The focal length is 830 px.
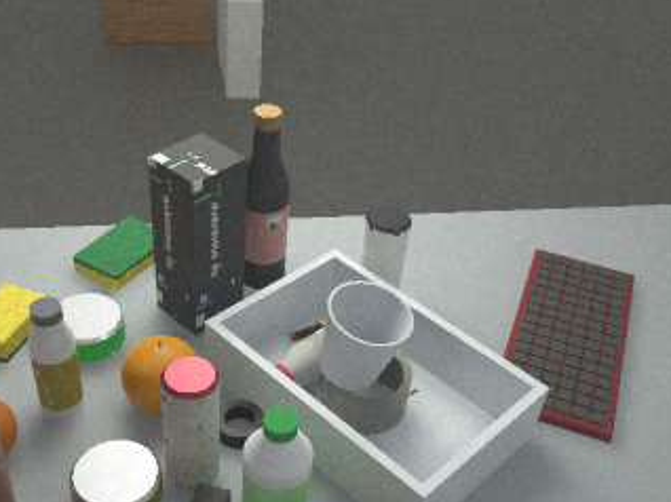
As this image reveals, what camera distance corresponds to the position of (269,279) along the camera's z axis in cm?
103.3

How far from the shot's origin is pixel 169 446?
0.76 metres

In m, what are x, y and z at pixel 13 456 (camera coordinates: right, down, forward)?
(-0.319, 0.203, 0.801)

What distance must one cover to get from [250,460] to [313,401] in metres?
0.11

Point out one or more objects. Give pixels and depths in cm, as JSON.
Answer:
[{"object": "cup", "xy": [368, 323], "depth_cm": 86.7}, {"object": "bottle", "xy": [275, 479], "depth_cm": 69.3}, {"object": "keyboard", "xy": [572, 340], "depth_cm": 99.2}]

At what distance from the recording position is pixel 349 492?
0.80 meters

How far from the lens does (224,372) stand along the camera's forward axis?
886 millimetres

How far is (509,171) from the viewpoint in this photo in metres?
2.53

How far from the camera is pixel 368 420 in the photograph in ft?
2.77

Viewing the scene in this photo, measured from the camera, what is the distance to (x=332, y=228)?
3.799 feet

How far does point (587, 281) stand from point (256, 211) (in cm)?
43.9

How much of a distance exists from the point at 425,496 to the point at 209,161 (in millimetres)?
401

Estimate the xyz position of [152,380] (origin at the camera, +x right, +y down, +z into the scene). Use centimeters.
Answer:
(-18.1, 12.9, 81.4)

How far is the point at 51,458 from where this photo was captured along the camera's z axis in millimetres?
803
